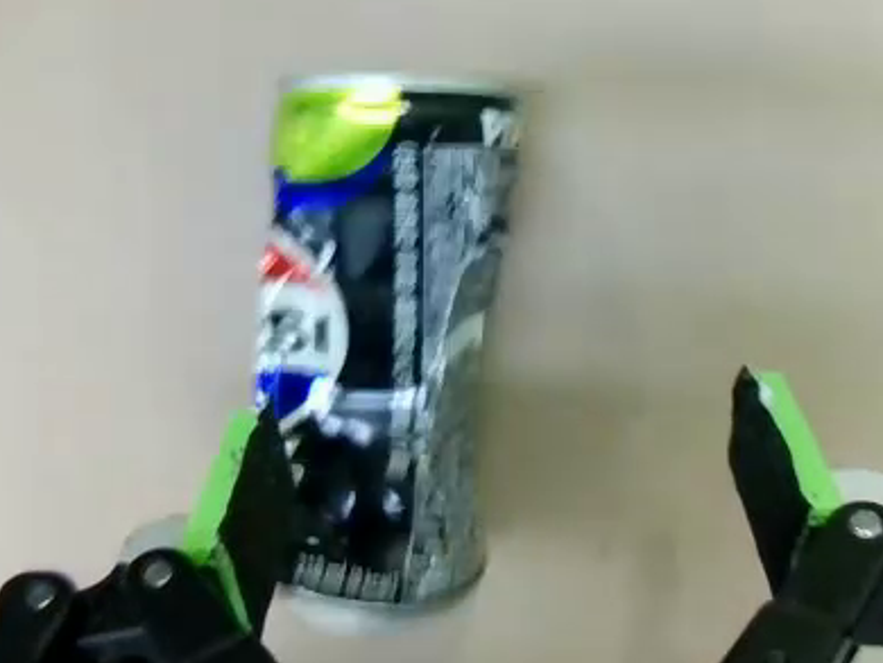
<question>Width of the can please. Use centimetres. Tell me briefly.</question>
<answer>In reality, the can is 4.6 centimetres wide.</answer>
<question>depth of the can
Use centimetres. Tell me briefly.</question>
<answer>Along the camera's viewing axis, the can is 15.5 centimetres out.</answer>
